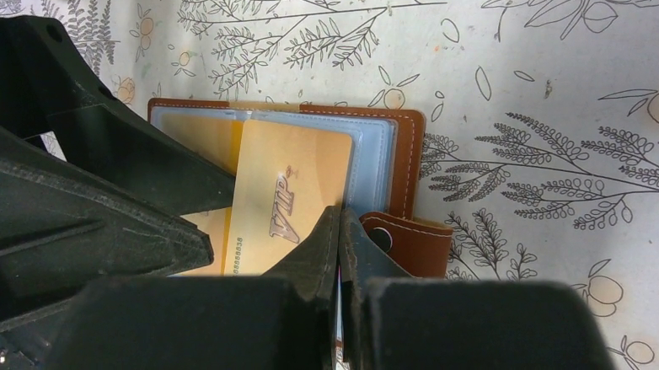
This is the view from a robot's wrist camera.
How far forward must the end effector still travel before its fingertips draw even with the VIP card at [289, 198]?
0.5 in.

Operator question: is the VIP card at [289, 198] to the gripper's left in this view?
Yes.

